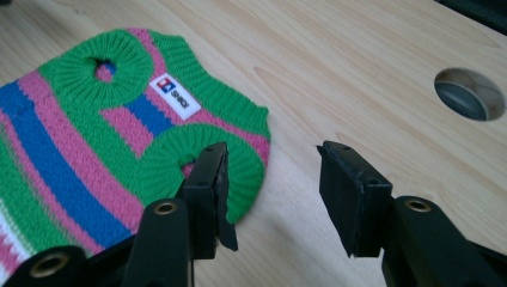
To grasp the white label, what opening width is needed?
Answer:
around 1.4 cm
